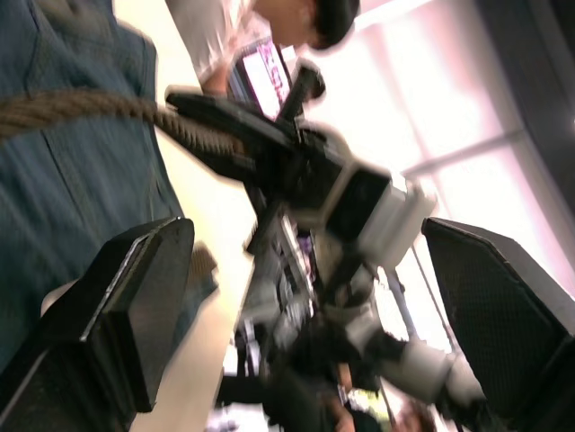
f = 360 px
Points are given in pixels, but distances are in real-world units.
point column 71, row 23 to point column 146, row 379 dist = 32.7 cm
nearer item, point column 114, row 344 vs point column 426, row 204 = Point column 114, row 344
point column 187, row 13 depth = 90.3 cm
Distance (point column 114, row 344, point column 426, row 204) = 14.8 cm
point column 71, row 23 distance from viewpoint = 28.9 cm
